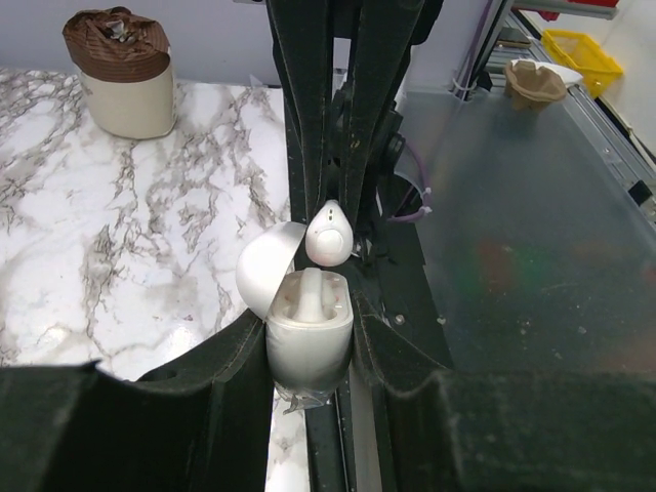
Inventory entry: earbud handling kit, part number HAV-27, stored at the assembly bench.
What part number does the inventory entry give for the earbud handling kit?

The part number is HAV-27.

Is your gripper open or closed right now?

Closed on a white case

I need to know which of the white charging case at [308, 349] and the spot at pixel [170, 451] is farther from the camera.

The white charging case at [308, 349].

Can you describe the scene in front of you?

Two dark grippers meet over a work area, with small glossy white pieces between them, including an open case. To the left is a white marble-patterned surface with a pale container lined in brown, and to the right is a smooth grey surface. A yellow basket and a crumpled brown paper container sit toward the back right.

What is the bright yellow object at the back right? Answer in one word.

Basket

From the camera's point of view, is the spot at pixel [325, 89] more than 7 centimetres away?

Yes.

